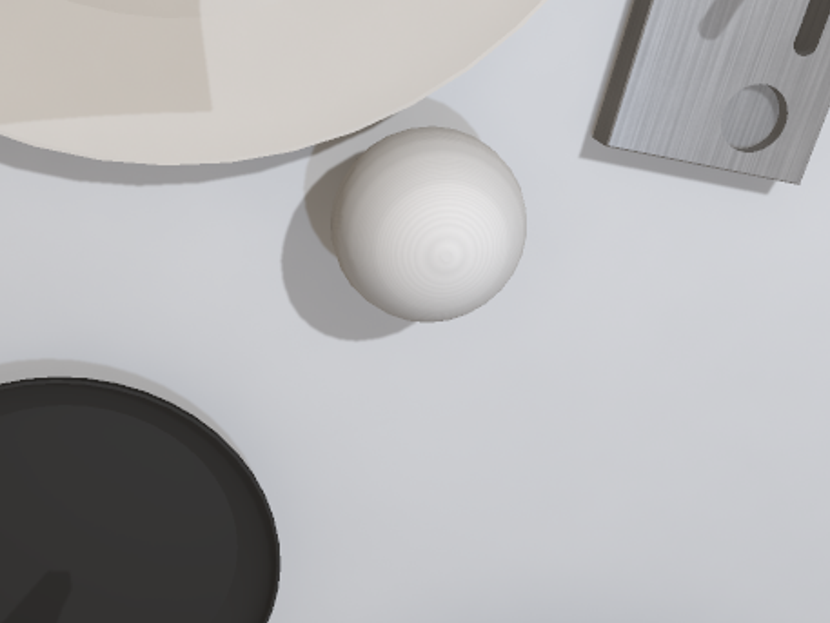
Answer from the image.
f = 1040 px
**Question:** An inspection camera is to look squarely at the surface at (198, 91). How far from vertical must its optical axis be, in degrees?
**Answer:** 24

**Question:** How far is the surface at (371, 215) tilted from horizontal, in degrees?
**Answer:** 49

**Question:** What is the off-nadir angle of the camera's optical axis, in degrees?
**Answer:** 24

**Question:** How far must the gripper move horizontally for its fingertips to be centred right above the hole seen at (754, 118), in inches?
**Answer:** 5

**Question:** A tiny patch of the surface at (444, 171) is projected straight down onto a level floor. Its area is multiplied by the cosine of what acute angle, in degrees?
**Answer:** 49

